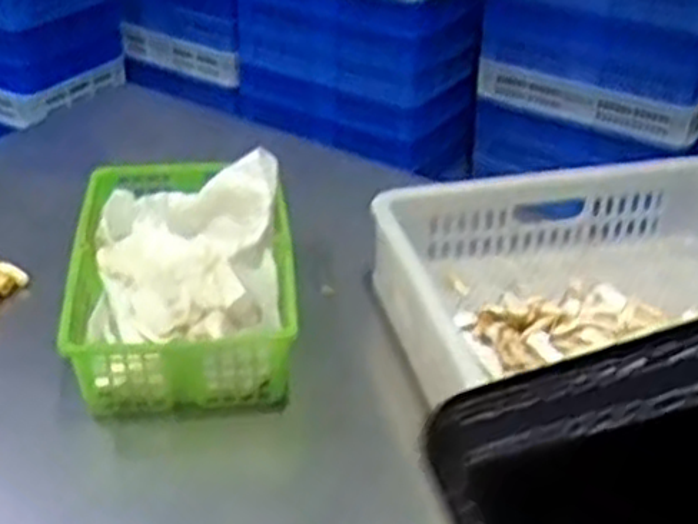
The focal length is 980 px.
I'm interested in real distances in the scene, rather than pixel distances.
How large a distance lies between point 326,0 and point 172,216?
166.6 cm

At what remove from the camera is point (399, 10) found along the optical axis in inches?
102.30

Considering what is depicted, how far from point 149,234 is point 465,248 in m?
0.345

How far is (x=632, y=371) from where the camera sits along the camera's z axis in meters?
0.333

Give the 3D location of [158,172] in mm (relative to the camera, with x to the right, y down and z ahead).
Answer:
(-212, -99, 1098)

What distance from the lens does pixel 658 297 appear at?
42.25 inches

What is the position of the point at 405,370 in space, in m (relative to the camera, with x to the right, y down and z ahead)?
(0.053, 0.101, 0.918)

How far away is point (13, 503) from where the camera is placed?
75.9cm

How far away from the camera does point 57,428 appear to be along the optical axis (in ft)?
2.732

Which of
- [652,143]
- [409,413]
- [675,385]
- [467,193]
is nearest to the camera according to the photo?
[675,385]

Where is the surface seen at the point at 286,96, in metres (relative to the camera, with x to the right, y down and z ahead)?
(-0.181, -0.482, 2.875)

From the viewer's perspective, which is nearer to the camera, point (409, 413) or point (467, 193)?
point (409, 413)

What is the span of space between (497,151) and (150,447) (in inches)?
88.81

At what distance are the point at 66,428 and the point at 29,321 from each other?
219mm

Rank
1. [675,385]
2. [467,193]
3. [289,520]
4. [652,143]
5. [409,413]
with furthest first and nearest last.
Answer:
1. [652,143]
2. [467,193]
3. [409,413]
4. [289,520]
5. [675,385]

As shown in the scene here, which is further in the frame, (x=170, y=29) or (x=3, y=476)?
(x=170, y=29)

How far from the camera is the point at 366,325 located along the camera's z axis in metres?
1.006

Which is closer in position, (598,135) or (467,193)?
(467,193)

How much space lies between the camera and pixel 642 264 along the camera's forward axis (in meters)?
1.128

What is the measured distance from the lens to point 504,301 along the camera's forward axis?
97.8 cm

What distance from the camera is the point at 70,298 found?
877 millimetres

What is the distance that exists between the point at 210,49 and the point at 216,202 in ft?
6.201

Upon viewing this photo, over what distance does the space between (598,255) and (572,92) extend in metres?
1.377
